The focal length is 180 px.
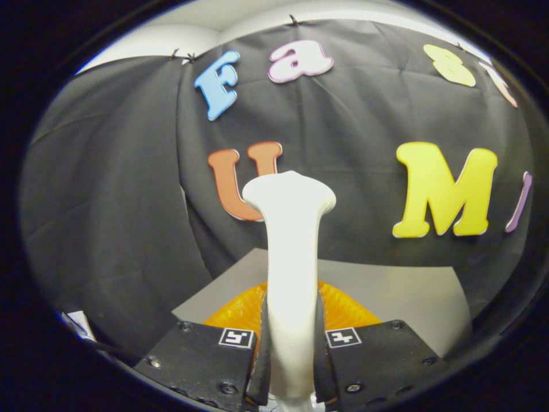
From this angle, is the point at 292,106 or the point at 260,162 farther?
the point at 260,162

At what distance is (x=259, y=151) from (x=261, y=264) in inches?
14.90

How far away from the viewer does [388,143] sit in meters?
0.395

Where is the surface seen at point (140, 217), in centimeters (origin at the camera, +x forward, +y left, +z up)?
(55.4, 50.7, -4.7)

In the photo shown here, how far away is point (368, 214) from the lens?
0.476 m

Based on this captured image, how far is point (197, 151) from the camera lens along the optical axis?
0.639 metres

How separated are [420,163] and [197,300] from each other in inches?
24.30

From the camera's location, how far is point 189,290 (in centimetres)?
70.7

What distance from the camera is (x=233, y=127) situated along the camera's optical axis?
56.9 cm

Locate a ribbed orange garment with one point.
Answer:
(349, 309)

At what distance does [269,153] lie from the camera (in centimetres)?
54.4

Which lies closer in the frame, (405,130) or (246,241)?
(405,130)

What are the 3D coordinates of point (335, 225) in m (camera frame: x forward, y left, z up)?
(0.527, -0.181, -0.066)

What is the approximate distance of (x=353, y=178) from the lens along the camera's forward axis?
46.8 centimetres

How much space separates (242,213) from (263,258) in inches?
10.85

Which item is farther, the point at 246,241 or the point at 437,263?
the point at 246,241

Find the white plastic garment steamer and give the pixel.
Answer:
(290, 251)

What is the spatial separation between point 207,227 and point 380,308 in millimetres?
693

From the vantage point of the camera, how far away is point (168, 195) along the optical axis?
0.654m
